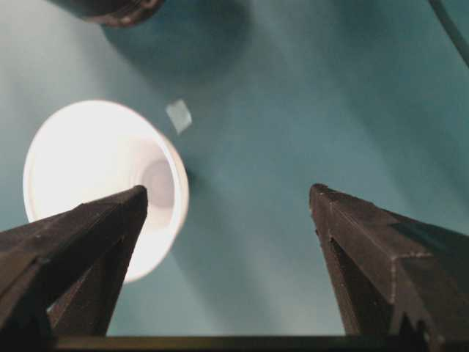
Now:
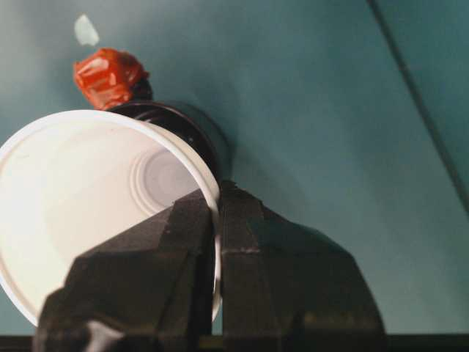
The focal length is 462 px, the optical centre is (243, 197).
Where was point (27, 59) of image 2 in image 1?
out of view
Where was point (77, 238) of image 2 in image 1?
out of view
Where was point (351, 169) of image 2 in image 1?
out of view
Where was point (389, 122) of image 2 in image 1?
out of view
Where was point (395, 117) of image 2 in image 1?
out of view
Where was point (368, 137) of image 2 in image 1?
out of view
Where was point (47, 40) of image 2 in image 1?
out of view
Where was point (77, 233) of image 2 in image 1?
out of view
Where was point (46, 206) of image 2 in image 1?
out of view
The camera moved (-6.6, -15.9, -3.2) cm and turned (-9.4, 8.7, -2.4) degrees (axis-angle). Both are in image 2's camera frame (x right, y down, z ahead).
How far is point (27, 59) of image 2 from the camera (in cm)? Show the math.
Match in image 1: out of view, so can't triangulate
Depth ≈ 26.7 cm
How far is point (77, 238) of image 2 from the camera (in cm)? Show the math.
Match in image 1: out of view, so can't triangulate
Depth ≈ 15.3 cm
